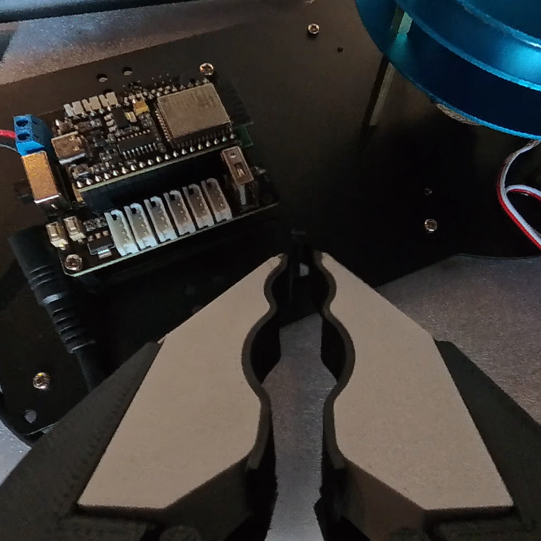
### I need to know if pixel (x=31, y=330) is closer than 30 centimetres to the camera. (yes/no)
yes

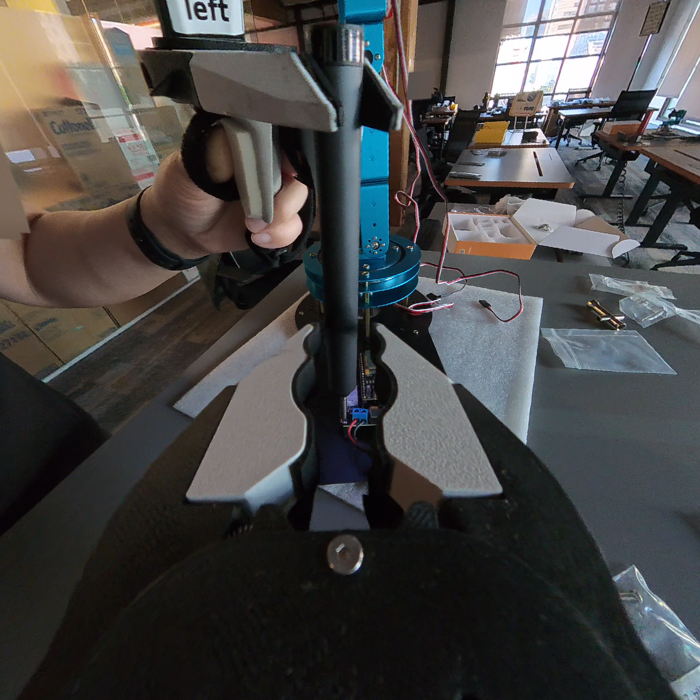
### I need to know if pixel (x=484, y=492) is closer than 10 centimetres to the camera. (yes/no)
yes

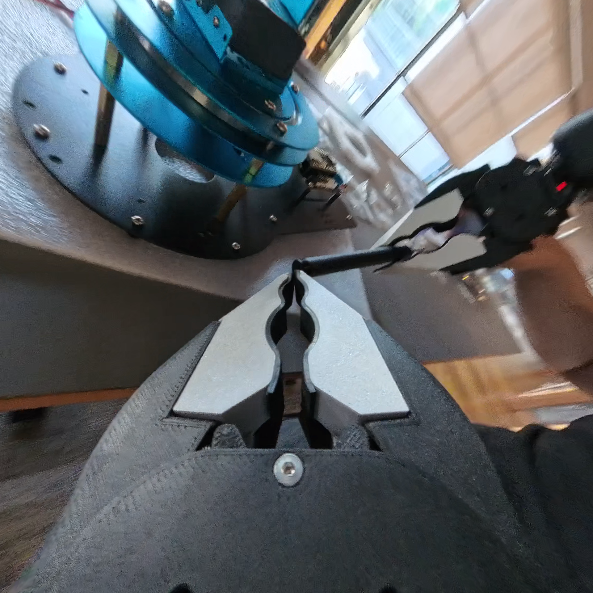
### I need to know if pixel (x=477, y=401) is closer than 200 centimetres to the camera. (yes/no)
no

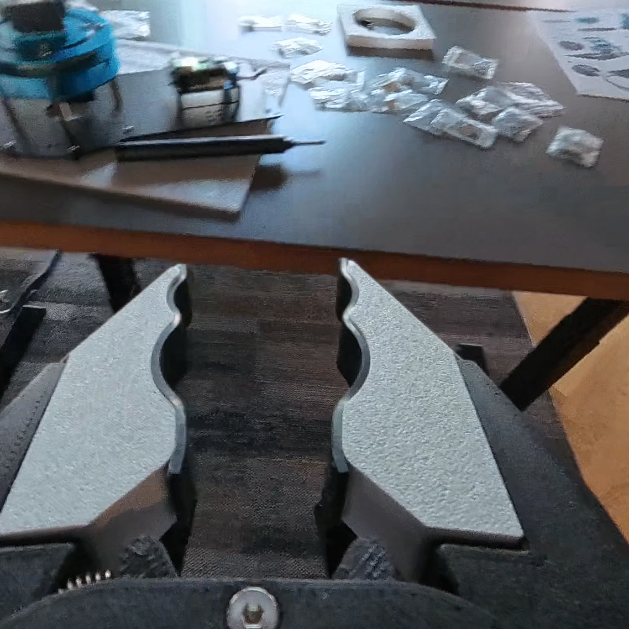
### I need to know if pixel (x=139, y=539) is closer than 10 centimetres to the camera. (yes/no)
yes

